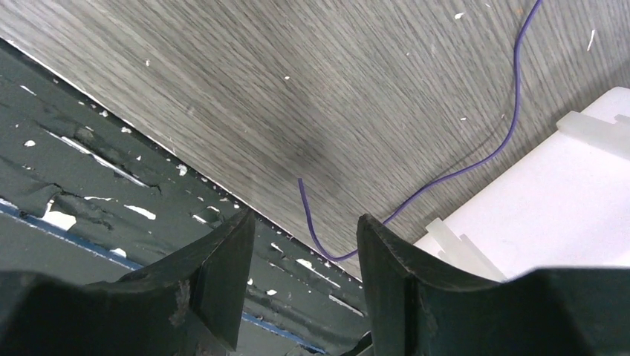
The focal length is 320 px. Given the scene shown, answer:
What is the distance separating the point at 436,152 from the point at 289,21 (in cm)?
10.0

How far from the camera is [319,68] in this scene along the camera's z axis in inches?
5.29

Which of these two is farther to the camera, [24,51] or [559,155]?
[559,155]

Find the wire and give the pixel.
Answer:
[477,165]

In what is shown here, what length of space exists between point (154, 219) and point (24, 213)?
0.167ft

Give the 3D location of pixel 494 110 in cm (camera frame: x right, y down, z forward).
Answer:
(9.5, -3.7, 16.5)

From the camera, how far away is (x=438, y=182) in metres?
0.175

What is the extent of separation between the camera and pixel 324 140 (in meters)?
0.152

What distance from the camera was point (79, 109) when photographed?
122mm

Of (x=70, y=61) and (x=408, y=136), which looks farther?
(x=408, y=136)

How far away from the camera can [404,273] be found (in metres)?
0.080

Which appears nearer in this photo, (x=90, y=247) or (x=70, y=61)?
(x=70, y=61)

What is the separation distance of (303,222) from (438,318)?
0.390 feet

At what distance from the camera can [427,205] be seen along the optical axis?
188mm

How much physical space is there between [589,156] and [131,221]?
8.81 inches

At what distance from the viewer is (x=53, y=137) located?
0.408 ft

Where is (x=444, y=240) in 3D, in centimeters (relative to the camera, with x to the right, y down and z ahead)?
(7.2, 3.2, 17.3)

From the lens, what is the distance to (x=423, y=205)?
187 millimetres
